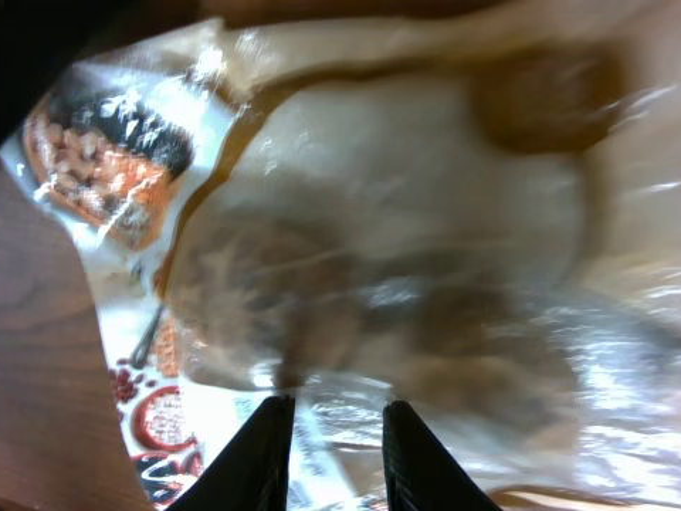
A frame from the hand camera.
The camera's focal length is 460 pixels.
Input: I need to know: is the surface at (175, 29) nearer the camera than the surface at (610, 70) is?
Output: nope
Input: Let me know whether the surface at (290, 236) is farther from the camera than 5 cm.
Output: yep
Input: I'm checking: the surface at (598, 224) further than 20 cm from the camera?
Output: nope
Input: How far does the camera sit from the surface at (549, 182)? Use a full sentence.
Output: The estimated depth of the surface at (549, 182) from the camera is 9.8 cm.
Input: What is the direct line distance between the surface at (610, 70) and the surface at (175, 29)? Use a full sentence.
Output: In the real scene, the surface at (610, 70) and the surface at (175, 29) are separated by 9.3 cm, point to point.
Input: Check: the surface at (244, 111) nearer than 7 cm to camera?
Output: nope
Input: For the log: distance between the surface at (598, 224) and the surface at (290, 236)? Use a full sentence.
Output: Taking depth into account, the surface at (598, 224) and the surface at (290, 236) are 7.1 cm apart.
Input: What's the camera depth reading for the surface at (456, 239)? Use a full sentence.
Output: By my estimate, the surface at (456, 239) is 10.9 cm from the camera.
